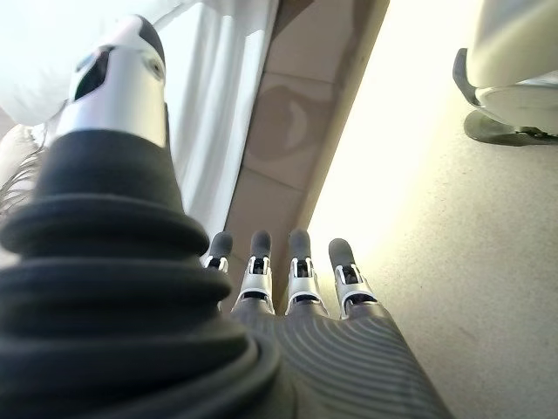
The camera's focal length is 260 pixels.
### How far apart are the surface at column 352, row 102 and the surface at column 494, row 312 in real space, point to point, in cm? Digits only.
46.8

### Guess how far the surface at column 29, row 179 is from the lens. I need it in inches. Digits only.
39.1

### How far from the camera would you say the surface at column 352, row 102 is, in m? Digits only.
0.509

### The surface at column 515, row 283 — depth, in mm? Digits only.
444

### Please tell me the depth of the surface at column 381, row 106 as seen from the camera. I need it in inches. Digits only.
22.9

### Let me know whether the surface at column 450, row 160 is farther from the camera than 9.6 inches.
Yes.

